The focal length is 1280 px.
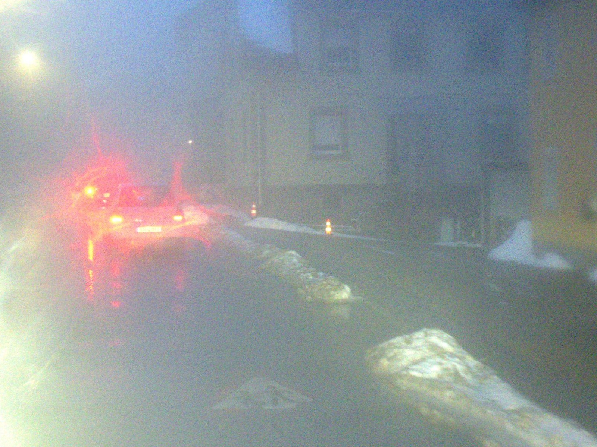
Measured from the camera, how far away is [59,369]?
440 inches

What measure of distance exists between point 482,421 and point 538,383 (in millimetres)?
1917

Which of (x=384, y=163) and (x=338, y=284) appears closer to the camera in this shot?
(x=338, y=284)

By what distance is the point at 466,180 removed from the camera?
4045 centimetres

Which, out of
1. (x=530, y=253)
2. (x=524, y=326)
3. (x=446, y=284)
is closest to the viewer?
(x=524, y=326)

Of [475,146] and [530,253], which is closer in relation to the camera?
[530,253]

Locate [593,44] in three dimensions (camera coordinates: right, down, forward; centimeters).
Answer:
(591, -355, 2556)

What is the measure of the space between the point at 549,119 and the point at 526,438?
21477 mm

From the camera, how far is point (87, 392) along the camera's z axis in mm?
9928

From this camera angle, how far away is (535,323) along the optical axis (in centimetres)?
1505

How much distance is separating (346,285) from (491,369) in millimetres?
6039

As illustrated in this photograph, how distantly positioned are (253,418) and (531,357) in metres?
4.36

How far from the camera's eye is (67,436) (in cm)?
810

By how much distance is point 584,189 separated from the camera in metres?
26.4

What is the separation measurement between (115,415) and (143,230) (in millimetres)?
16768

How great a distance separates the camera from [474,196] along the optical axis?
40.3 meters

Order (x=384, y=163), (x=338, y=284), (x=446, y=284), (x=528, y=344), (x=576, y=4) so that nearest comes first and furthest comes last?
(x=528, y=344) < (x=338, y=284) < (x=446, y=284) < (x=576, y=4) < (x=384, y=163)

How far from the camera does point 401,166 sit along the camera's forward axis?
40.0 m

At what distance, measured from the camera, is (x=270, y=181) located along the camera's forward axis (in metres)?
39.6

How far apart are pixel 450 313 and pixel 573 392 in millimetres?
5772

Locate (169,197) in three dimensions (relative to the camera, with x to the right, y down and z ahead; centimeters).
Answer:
(-260, -53, 2568)

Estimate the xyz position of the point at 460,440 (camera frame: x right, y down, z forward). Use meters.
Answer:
(1.07, 1.42, 8.40)

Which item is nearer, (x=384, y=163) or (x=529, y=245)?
(x=529, y=245)
